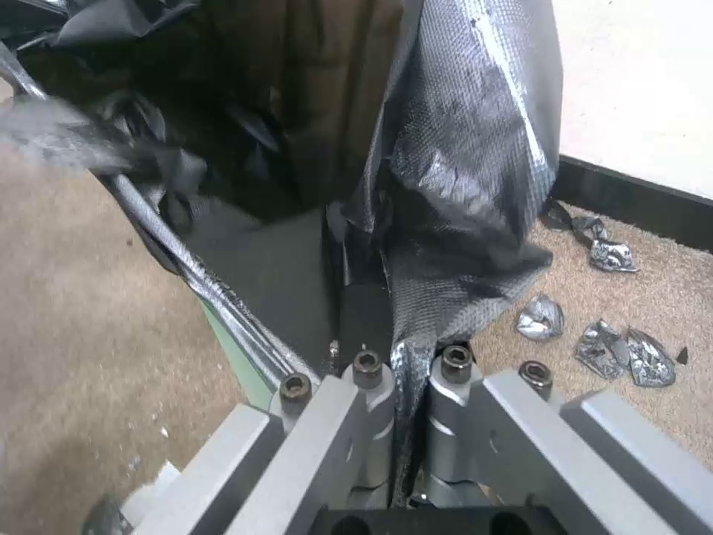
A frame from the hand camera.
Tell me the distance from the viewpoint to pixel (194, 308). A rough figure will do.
~489 millimeters
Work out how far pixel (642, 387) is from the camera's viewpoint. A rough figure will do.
~399 millimeters
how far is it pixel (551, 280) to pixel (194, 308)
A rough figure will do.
~486 millimeters
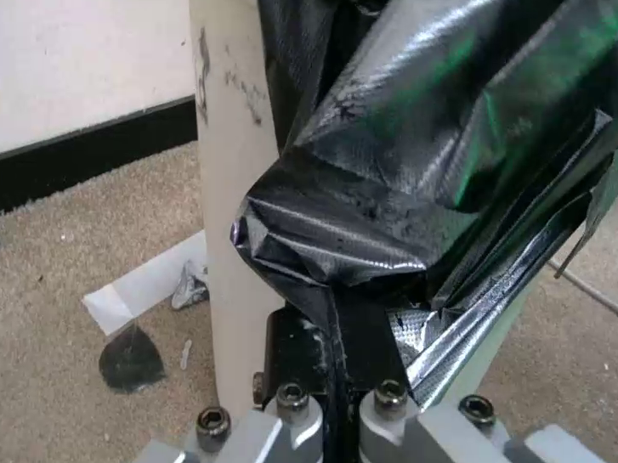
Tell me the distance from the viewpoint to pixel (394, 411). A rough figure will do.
~99 millimeters
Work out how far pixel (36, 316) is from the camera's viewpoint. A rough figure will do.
~385 millimeters
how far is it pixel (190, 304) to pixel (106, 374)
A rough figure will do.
~99 millimeters
